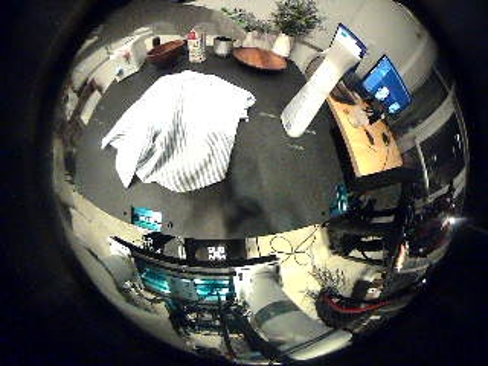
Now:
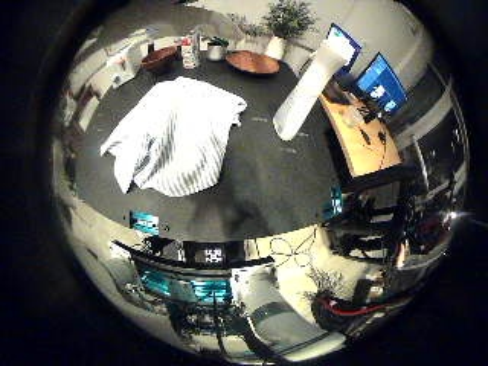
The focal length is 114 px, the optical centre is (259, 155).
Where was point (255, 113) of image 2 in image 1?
[263, 109]
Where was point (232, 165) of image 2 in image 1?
[240, 160]
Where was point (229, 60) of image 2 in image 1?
[237, 55]
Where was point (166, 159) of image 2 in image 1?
[172, 152]
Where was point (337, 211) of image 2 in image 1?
[343, 210]
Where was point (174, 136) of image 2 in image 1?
[180, 129]
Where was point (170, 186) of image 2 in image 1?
[174, 181]
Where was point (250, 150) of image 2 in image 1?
[258, 146]
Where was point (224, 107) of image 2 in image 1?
[232, 101]
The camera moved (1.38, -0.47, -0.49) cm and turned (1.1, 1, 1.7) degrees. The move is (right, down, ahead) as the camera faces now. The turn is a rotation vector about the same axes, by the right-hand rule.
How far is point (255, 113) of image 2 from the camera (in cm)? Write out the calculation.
In image 1: (263, 109)
Lens distortion: small
Without the rotation = (263, 109) rotated by (-1.1, -1, -1.7) degrees = (260, 111)
Shift in x = 260 - 255 = 5 px, too small to triangulate
Depth ≈ 35.5 cm
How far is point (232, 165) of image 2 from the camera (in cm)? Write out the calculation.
In image 1: (240, 160)
Lens distortion: small
Without the rotation = (240, 160) rotated by (-1.1, -1, -1.7) degrees = (238, 163)
Shift in x = 238 - 232 = 6 px, too small to triangulate
Depth ≈ 26.9 cm
